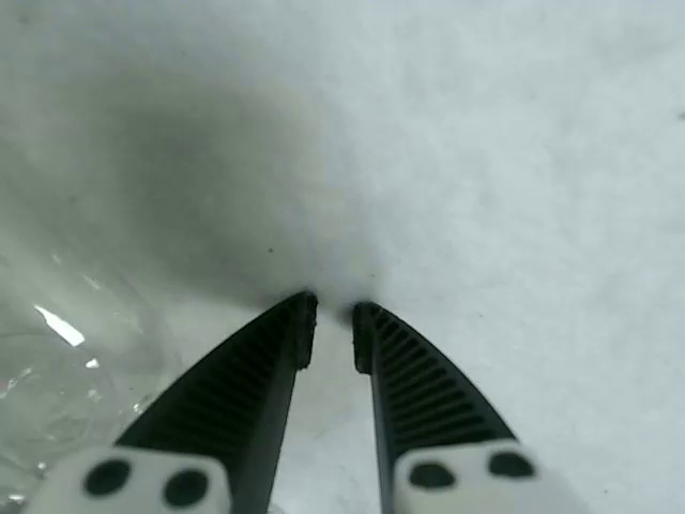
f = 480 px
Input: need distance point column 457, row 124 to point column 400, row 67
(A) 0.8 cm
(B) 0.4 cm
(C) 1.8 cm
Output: (C)
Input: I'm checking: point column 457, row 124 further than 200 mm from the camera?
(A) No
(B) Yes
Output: (A)
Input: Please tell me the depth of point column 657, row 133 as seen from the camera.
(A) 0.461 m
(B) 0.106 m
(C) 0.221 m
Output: (B)
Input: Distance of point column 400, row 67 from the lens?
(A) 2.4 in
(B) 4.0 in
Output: (B)
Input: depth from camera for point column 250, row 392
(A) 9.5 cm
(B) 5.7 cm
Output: (A)
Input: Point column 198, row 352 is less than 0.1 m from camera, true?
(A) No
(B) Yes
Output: (A)
